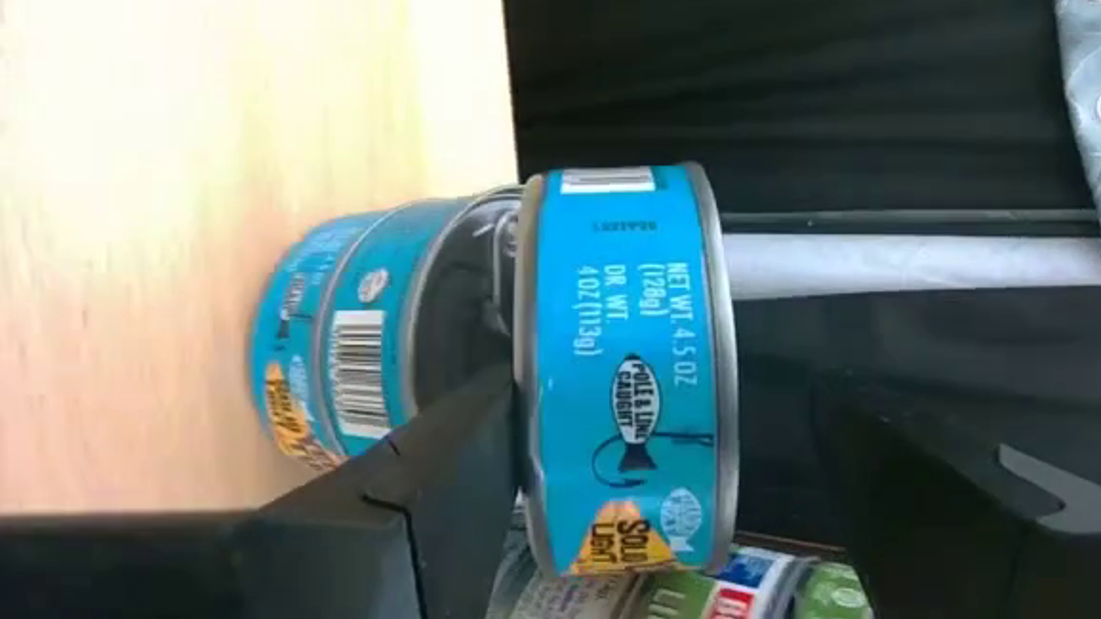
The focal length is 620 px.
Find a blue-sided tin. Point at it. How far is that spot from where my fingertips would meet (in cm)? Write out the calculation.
Where the fingertips would meet: pixel (672, 387), depth: about 10.9 cm
Blue-sided tin: pixel (623, 355), depth: about 9.2 cm
Ahead = object depth - fingertip depth = 9.2 - 10.9 = -1.7 cm
Right of the fingertips: about -0.9 cm
Down from the fingertips: about -0.8 cm
Total distance = sqrt(ahead^2 + right^2 + down^2) = sqrt((-1.7)^2 + (-0.9)^2 + (-0.8)^2) = 2.1 cm
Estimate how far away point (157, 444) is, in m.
0.139
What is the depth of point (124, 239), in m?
0.134
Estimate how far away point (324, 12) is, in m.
0.177
